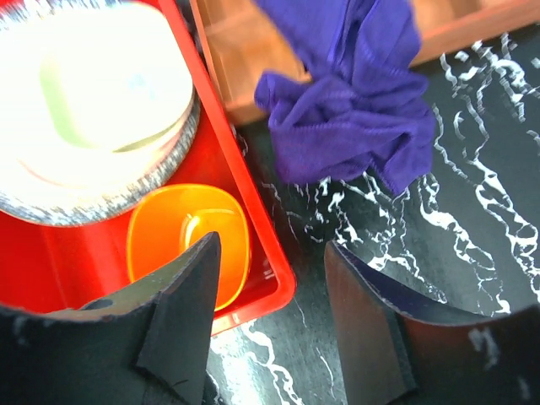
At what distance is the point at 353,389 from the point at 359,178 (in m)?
0.266

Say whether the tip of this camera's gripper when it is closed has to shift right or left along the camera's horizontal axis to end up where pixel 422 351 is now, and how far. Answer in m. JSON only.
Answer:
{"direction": "right", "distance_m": 0.026}

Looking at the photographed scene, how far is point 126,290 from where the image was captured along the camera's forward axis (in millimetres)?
88

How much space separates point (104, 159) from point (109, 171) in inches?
0.52

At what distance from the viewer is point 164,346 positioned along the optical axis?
0.260ft

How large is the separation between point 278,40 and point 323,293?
28.1cm

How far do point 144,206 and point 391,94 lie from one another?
249mm

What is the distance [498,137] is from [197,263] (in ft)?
1.104

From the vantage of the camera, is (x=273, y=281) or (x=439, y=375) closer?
(x=439, y=375)

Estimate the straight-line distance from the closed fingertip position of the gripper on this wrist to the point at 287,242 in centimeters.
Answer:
20.4

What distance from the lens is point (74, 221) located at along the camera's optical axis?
337 mm

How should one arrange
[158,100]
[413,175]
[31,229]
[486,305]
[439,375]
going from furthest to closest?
[31,229]
[158,100]
[486,305]
[413,175]
[439,375]

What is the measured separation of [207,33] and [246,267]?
0.241 meters

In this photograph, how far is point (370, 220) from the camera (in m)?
0.338

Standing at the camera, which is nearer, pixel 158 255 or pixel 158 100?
pixel 158 255

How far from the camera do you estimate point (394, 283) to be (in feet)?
0.305

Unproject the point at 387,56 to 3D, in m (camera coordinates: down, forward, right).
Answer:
(-0.131, 0.286, 0.100)

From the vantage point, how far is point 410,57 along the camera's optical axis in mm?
302

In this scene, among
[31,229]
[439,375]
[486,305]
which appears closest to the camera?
[439,375]

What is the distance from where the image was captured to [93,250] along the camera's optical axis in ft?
1.265

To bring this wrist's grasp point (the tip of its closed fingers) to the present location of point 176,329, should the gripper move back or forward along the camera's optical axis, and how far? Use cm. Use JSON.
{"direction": "back", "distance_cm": 6.0}

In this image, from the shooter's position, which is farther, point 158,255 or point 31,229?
point 31,229

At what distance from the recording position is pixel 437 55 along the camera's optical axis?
0.336 metres

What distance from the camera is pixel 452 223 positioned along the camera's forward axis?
324 mm

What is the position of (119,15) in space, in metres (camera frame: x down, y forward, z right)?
(-0.198, 0.339, -0.160)

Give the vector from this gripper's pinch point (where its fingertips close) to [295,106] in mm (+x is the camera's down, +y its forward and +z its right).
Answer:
(-107, 140, 21)

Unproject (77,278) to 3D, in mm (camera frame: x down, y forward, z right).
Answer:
(85, 385, -231)
